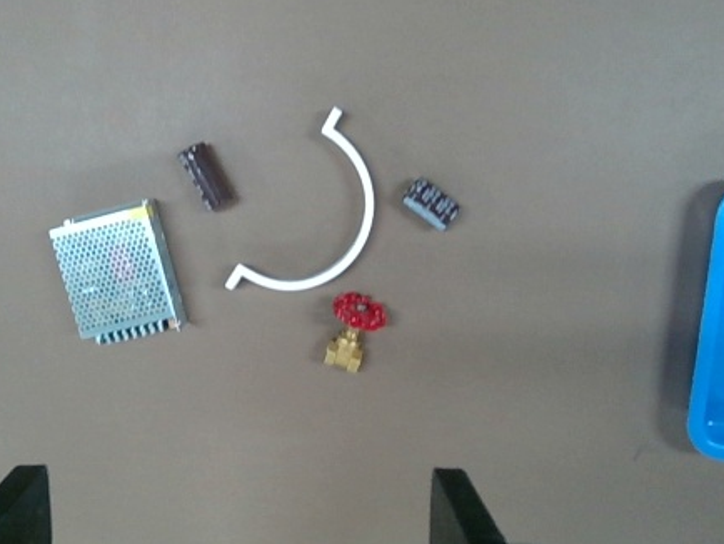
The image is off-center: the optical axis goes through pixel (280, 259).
- Report the vector from the camera to the white curved bracket as three numbers in inches, with axes x right, y up, z backward.
= (-1.4, -0.5, -24.5)
- What are the camera-frame x, y, z coordinates of the small red valve handwheel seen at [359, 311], in inches? The axes are x right, y up, z backward.
= (2.9, -1.9, -24.0)
